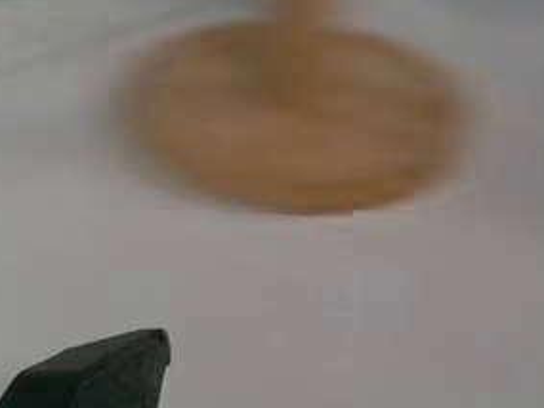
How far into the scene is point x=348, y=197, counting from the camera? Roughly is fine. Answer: 253 mm.
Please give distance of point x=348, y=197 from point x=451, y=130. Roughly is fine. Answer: 57 mm.
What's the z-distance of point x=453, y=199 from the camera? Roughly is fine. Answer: 264 mm.
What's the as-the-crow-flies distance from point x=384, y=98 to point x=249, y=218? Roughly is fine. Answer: 83 mm.
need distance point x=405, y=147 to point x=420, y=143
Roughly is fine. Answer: 6 mm.
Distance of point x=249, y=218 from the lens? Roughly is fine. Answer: 251 mm.
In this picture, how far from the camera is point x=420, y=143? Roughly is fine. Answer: 272 mm.
